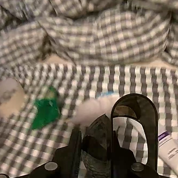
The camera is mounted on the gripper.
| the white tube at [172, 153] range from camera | 0.168 m |
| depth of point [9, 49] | 0.344 m |
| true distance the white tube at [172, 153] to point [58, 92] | 0.208 m |
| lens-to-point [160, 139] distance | 0.189 m |
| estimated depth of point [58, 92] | 0.292 m |
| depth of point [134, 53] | 0.286 m |
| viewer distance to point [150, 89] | 0.260 m |
